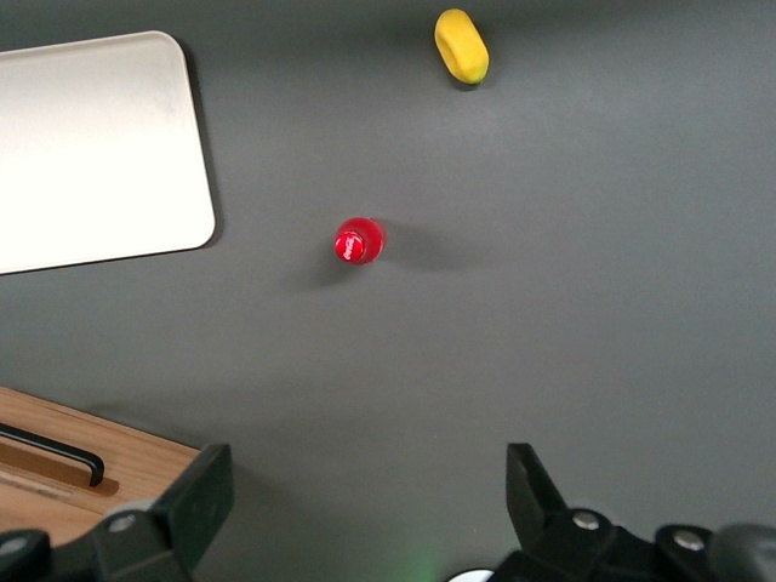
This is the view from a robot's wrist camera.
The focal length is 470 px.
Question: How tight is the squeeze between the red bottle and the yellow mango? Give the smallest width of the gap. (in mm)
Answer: 193 mm

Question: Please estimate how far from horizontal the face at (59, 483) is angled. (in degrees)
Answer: 89 degrees

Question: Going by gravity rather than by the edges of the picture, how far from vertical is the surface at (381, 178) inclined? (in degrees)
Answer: 90 degrees

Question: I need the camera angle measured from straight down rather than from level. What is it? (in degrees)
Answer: 9 degrees

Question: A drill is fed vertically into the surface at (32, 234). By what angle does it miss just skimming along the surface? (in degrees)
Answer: 89 degrees

